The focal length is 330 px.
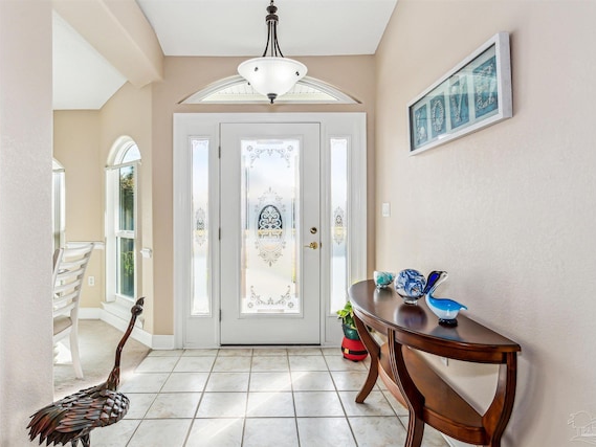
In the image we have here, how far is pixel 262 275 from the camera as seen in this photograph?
3.06m

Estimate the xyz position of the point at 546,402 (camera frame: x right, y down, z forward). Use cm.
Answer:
(84, 61, 114)

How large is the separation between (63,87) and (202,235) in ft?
7.14

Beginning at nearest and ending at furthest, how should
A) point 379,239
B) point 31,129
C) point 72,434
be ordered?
point 72,434 < point 31,129 < point 379,239

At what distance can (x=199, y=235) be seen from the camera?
300cm

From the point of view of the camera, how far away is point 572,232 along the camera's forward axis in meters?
1.03

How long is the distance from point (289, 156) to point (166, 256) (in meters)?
1.45

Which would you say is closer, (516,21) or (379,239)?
(516,21)

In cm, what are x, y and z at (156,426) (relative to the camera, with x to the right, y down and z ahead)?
(-82, 118, 190)

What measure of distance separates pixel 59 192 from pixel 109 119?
1.13 metres

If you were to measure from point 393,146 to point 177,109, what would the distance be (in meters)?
1.92

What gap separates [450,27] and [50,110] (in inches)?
79.1

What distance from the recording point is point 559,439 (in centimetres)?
109

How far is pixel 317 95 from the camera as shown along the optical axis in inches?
123

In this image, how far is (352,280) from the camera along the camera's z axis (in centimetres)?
306

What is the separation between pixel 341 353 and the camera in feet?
9.56

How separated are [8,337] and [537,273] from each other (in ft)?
6.59

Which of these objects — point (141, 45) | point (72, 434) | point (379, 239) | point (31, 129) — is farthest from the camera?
point (379, 239)

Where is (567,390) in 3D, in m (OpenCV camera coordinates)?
(0.84, 0.53, 1.06)

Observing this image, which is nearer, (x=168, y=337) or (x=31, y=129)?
(x=31, y=129)

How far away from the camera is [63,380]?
243 cm

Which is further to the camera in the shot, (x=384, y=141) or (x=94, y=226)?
(x=94, y=226)

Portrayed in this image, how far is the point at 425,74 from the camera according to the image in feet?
6.65
